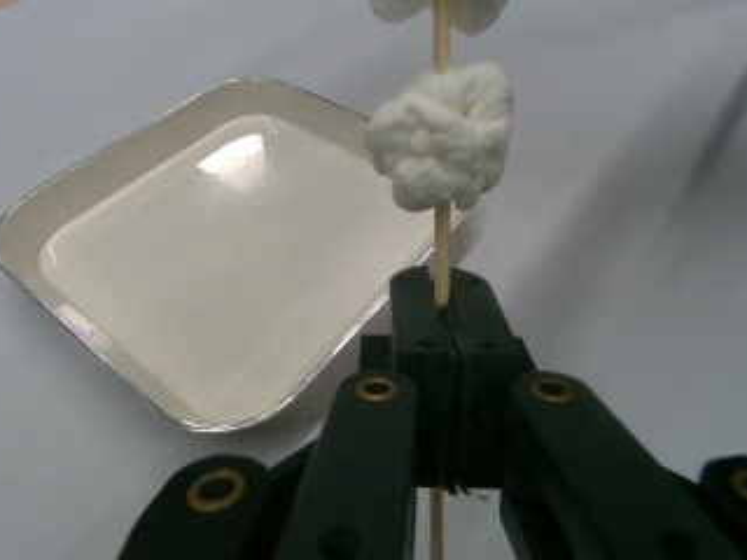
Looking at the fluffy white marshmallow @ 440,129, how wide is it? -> Roughly 2.5 centimeters
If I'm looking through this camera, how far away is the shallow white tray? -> Roughly 20.7 centimeters
